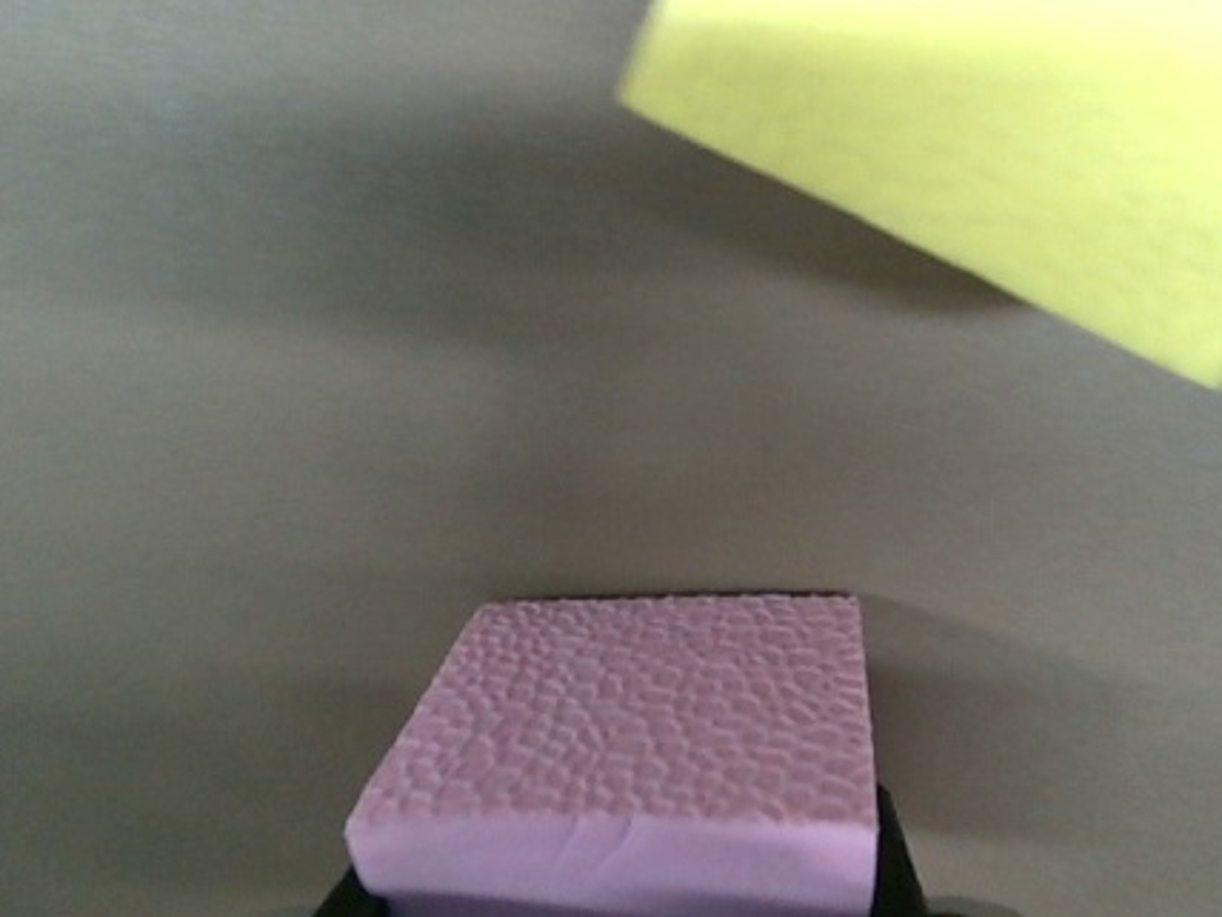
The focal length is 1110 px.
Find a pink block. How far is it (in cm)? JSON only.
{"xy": [612, 827], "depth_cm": 12.2}
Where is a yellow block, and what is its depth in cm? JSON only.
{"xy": [1083, 12], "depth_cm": 9.5}
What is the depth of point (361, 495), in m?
0.178
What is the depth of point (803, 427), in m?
0.166
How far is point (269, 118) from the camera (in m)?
0.164
